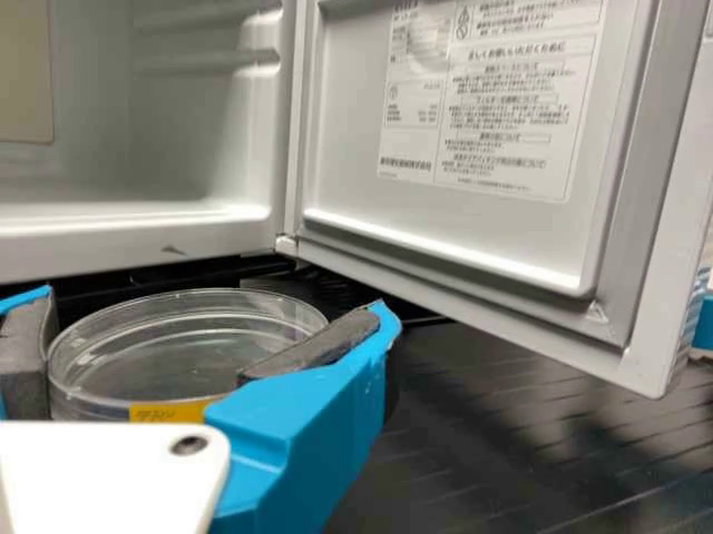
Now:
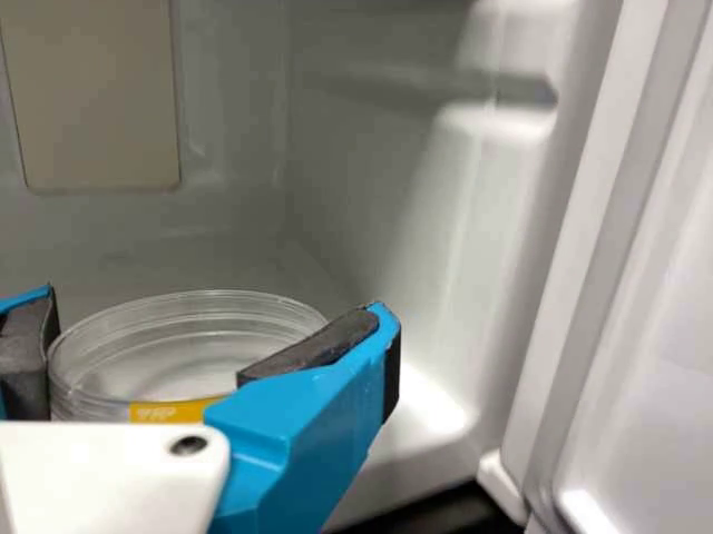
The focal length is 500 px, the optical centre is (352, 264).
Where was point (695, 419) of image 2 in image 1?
[334, 151]
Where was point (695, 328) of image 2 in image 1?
[329, 120]
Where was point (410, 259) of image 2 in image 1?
[227, 152]
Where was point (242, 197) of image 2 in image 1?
[101, 149]
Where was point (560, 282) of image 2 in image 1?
[293, 129]
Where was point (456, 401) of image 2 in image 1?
[259, 209]
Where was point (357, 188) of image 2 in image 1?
[189, 126]
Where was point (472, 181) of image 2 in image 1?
[253, 98]
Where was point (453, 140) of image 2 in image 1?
[241, 82]
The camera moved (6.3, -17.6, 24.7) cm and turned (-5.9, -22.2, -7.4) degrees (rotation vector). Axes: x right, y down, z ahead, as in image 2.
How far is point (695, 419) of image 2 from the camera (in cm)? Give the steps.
Match in image 1: (334, 151)
Lens distortion: small
Corrected for the turn = (334, 151) rotated by (5.9, 22.2, 7.4) degrees = (558, 97)
Parallax in y = 97 - 419 = -322 px
Pixels from centre = 97 - 264 = -167 px
Depth = (focal length * move down - pixels from centre * move ahead) / parallax = (500 * (-17.6) - (-167) * 24.7) / (-322) = (-8800 - (-4124.9)) / (-322) = -4675.1 / (-322) = 14.5 cm
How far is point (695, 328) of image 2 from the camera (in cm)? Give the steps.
Match in image 1: (329, 120)
Lens distortion: small
Corrected for the turn = (329, 120) rotated by (5.9, 22.2, 7.4) degrees = (558, 61)
Parallax in y = 61 - 328 = -267 px
Pixels from centre = 61 - 264 = -203 px
Depth = (focal length * move down - pixels from centre * move ahead) / parallax = (500 * (-17.6) - (-203) * 24.7) / (-267) = (-8800 - (-5014.1)) / (-267) = -3785.9 / (-267) = 14.2 cm
